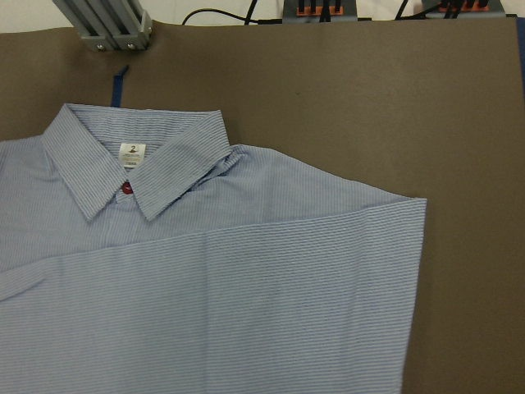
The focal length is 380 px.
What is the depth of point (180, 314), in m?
0.33
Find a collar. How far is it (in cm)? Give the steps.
Location: (135, 164)
Edges: (51, 160), (212, 168)
Apparent size = sqrt((212 - 51)^2 + (168 - 160)^2) = 161 px
True size ≈ 16.2 cm
Depth = focal length * true size / apparent size = 380 * 16.2 / 161 = 38.2 cm
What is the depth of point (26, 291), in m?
0.34
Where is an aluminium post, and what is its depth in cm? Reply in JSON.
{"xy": [102, 25], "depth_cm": 36.2}
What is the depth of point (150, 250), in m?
0.35
